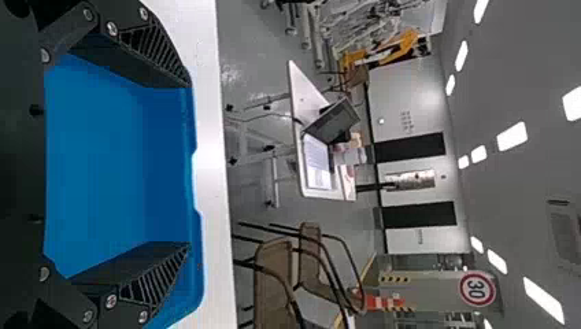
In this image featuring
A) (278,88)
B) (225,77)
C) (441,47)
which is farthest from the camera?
(441,47)

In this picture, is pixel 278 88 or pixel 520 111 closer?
pixel 278 88

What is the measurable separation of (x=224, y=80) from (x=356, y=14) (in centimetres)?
368.5

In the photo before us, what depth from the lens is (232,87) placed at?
2.217m

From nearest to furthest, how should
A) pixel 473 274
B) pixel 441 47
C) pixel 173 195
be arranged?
pixel 173 195
pixel 473 274
pixel 441 47

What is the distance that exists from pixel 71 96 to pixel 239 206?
5.780ft

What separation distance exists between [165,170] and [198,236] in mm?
99

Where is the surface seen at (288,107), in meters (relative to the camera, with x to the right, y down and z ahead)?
(-0.073, -0.606, 3.253)

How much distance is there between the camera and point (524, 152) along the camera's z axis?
4.227 meters

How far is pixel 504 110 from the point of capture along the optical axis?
4.681 metres

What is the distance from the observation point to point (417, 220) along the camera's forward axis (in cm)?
863.1

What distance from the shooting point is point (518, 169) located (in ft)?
14.704

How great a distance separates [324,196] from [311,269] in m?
0.730

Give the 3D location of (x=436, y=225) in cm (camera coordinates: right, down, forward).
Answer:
(405.5, 179.3, 850.9)

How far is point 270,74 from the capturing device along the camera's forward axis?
2.901 m

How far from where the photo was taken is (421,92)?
318.11 inches

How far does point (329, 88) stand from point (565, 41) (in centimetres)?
280.6

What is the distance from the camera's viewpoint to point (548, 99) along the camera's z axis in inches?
133.09

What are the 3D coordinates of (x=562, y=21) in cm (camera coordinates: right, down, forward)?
(265.4, -141.0, 294.5)

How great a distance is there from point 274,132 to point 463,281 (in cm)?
340.9

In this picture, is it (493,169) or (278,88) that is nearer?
(278,88)

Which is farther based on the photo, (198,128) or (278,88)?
(278,88)

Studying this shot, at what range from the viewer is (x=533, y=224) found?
4.203 m
